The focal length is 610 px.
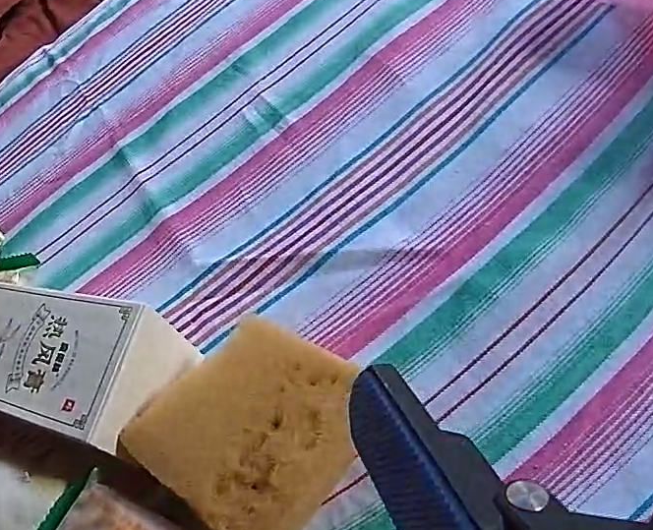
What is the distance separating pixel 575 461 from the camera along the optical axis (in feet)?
0.571

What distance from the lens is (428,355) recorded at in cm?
20.9

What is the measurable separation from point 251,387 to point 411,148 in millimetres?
123

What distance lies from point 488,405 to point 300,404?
6.3 cm

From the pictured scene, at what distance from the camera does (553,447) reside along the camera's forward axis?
0.179 meters

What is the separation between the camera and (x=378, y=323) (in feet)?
0.721

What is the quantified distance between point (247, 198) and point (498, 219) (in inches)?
4.39

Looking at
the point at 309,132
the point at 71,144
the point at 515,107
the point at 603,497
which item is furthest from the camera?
the point at 71,144

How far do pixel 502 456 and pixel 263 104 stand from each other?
197mm

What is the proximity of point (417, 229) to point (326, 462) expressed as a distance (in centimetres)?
9.9

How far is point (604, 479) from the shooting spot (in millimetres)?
169

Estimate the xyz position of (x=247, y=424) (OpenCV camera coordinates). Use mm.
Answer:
(-22, 49, 180)

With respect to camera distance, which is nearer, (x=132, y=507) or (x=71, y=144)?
(x=132, y=507)

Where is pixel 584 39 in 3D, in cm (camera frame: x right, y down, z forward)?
(12.5, -9.5, 24.7)

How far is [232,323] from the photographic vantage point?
0.238m

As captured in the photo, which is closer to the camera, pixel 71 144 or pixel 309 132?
pixel 309 132

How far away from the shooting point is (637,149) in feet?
0.706

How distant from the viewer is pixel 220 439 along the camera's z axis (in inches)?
6.98

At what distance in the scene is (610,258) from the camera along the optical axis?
20.1 cm

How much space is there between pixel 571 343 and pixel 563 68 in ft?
0.400

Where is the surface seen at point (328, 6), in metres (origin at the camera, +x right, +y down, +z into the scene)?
(0.007, -0.139, 0.310)

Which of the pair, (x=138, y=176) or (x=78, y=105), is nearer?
(x=138, y=176)

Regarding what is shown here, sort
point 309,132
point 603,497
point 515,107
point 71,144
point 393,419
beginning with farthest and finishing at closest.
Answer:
1. point 71,144
2. point 309,132
3. point 515,107
4. point 603,497
5. point 393,419
